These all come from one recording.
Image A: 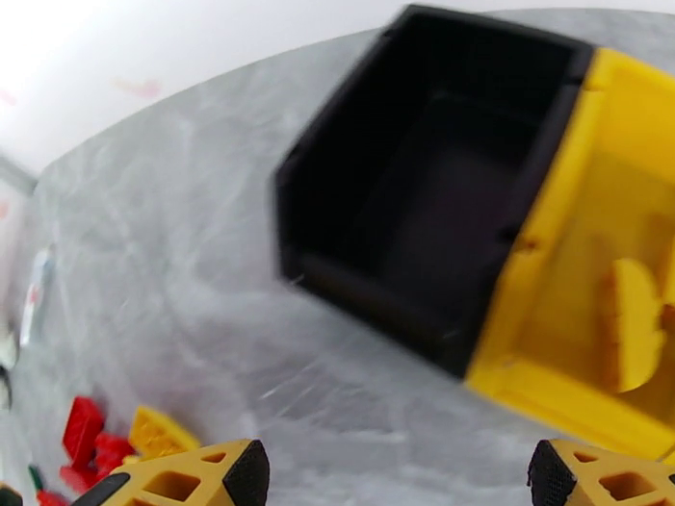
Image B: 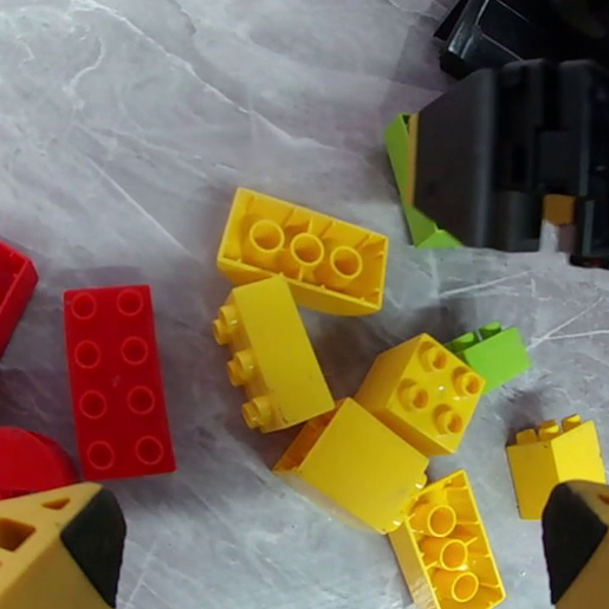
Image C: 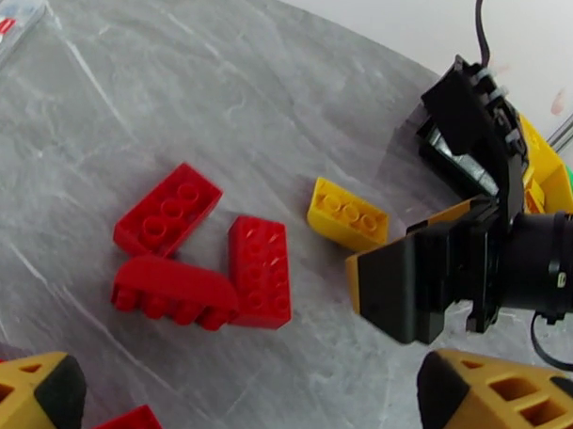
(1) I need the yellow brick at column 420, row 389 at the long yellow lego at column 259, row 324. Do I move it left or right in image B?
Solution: left
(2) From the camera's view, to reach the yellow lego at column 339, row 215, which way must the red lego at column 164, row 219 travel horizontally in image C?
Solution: right
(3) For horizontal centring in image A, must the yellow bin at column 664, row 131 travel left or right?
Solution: left
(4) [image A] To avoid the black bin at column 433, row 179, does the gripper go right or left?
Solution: left
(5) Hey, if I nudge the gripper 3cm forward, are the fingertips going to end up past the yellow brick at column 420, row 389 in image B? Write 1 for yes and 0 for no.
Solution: 0
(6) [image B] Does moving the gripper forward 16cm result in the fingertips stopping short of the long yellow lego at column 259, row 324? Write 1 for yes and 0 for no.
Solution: 0
